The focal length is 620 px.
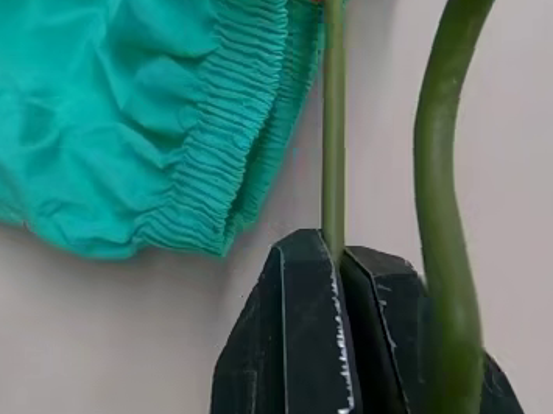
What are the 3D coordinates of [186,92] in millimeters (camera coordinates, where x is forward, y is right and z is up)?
(160, -23, 30)

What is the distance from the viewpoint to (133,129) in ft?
0.539

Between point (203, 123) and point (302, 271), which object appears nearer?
point (302, 271)

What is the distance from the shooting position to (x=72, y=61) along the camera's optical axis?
0.178 metres

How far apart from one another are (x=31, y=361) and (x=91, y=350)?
18 mm

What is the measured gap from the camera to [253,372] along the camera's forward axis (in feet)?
0.212

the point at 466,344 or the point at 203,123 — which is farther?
the point at 203,123

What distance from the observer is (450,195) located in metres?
0.060

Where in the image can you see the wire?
[334, 84]

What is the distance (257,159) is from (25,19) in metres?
0.082

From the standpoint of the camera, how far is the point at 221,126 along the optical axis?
15.7cm

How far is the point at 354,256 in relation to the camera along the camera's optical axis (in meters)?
0.080

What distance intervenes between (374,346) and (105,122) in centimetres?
12.1

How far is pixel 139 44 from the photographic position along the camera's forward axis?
165 millimetres

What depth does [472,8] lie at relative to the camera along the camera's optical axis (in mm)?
61

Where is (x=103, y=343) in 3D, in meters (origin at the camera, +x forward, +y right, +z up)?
(0.198, -0.055, -0.044)
